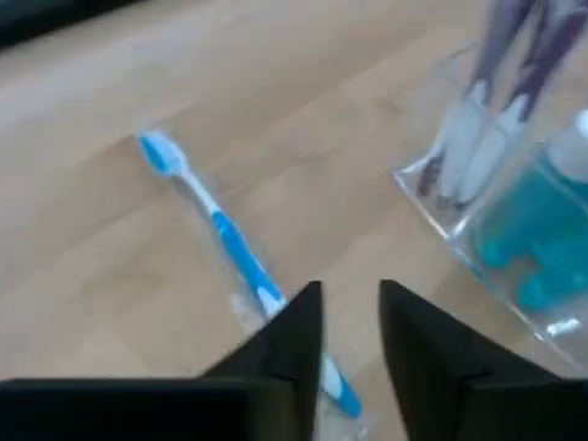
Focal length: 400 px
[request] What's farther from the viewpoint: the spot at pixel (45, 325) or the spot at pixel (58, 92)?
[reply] spot at pixel (58, 92)
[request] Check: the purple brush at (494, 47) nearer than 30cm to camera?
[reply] Yes
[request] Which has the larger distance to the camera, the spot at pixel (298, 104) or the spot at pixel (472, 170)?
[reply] spot at pixel (298, 104)
